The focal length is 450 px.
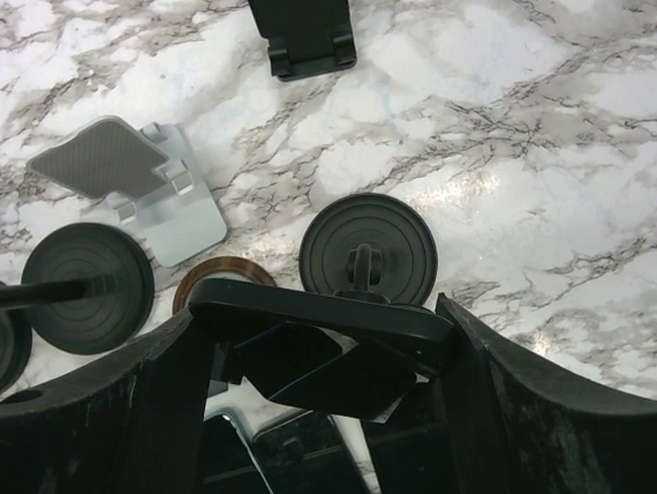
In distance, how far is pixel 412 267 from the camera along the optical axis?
364mm

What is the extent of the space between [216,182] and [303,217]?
0.266ft

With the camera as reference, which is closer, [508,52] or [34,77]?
[508,52]

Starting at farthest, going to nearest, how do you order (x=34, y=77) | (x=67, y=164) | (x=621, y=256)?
1. (x=34, y=77)
2. (x=621, y=256)
3. (x=67, y=164)

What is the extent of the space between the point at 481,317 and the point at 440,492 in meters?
0.14

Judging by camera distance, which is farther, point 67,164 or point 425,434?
point 425,434

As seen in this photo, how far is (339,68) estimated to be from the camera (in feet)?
1.24

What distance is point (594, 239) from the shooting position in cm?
35.9

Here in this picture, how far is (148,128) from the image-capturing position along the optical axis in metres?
0.37

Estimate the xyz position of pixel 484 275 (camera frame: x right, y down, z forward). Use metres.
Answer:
(0.129, 0.023, 0.367)

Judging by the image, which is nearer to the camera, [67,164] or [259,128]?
[67,164]

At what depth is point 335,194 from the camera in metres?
0.38

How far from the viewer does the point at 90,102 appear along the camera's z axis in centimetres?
40.2

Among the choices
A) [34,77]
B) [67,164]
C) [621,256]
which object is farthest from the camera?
[34,77]

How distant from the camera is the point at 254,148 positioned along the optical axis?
0.39 meters

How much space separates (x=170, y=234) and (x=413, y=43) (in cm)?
25.9

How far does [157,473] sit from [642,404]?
9.6cm

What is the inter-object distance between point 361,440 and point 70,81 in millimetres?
399

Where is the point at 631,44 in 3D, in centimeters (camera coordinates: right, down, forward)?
(24.8, -16.6, 35.9)

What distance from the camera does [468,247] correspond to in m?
0.37

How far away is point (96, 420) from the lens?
7.8 cm

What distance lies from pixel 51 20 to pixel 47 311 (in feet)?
0.84

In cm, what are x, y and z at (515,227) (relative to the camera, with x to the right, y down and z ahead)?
(15.4, -1.6, 36.6)
